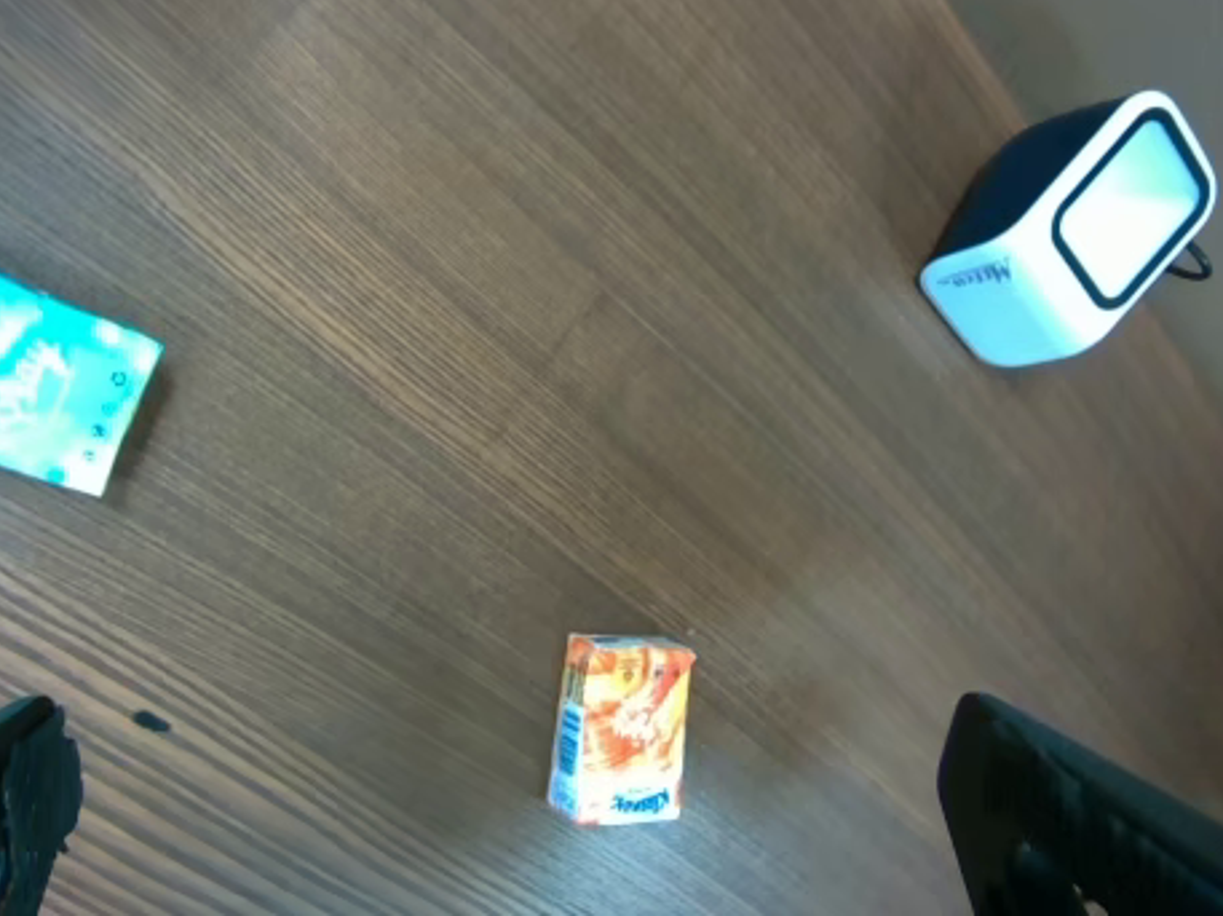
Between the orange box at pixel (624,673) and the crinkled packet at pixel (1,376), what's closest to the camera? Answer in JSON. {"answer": "crinkled packet"}
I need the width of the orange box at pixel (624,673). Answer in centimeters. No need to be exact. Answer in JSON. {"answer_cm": 5}
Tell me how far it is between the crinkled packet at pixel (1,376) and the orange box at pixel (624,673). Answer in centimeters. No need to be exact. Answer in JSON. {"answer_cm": 25}
